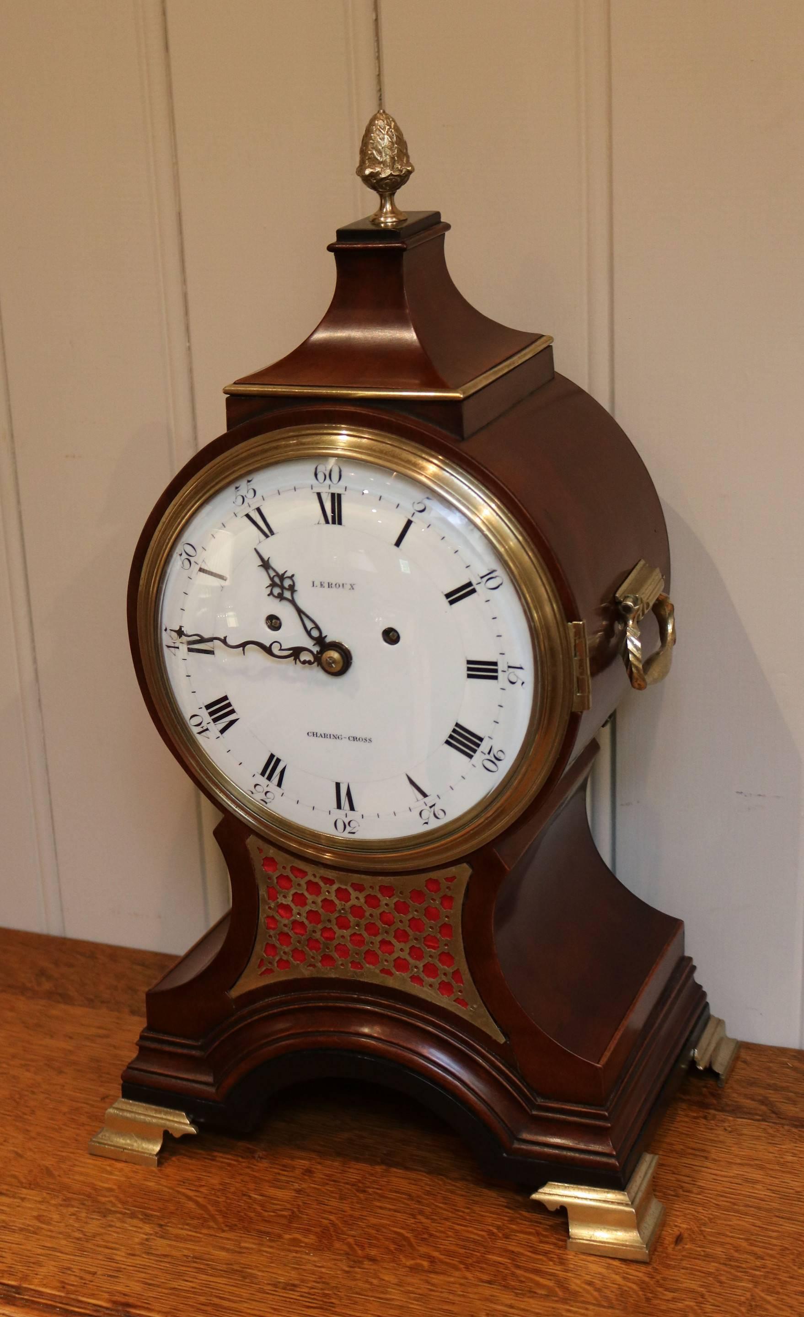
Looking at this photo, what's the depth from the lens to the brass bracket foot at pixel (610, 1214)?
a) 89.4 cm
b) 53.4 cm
a)
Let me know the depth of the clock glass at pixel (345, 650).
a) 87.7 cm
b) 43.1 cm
a)
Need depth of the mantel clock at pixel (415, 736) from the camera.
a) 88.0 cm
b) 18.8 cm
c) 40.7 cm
a)
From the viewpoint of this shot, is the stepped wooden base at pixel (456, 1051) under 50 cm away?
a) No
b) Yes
a)
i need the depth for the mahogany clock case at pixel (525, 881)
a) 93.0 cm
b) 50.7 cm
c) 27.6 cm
a)
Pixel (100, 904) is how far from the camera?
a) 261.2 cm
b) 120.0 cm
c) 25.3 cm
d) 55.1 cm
b)
